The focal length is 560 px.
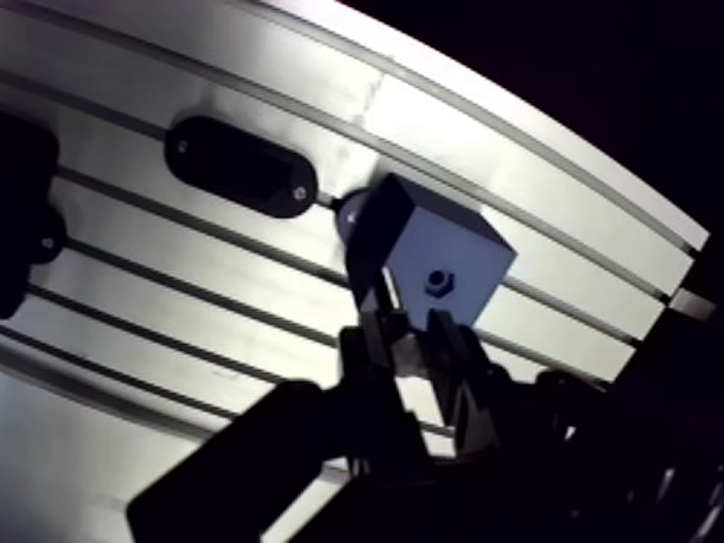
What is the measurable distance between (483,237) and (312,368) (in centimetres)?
18.2

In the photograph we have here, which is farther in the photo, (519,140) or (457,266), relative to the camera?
(519,140)

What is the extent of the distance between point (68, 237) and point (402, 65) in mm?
261

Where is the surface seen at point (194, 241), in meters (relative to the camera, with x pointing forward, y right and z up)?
(0.372, -0.116, 0.021)

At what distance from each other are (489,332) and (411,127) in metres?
0.180

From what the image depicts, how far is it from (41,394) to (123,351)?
0.285 feet

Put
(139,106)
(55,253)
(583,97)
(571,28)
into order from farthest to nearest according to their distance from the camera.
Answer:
1. (583,97)
2. (571,28)
3. (55,253)
4. (139,106)

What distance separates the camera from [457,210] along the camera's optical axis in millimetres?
362

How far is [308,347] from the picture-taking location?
42.3 cm

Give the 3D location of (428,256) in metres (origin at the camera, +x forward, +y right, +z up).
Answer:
(0.325, 0.039, 0.009)

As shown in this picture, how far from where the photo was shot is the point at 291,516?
496 millimetres

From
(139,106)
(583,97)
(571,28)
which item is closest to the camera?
(139,106)

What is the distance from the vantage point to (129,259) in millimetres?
374

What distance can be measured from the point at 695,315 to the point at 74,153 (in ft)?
6.328

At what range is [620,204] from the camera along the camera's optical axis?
413mm

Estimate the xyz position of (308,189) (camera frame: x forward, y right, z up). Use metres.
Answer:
(0.360, -0.035, 0.053)

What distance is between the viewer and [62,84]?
0.310m

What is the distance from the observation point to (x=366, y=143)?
36.7 cm

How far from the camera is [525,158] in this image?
380mm

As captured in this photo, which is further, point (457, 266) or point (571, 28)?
point (571, 28)

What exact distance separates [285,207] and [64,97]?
17.0 centimetres

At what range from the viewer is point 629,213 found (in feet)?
1.368

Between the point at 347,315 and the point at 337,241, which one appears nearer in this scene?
the point at 337,241
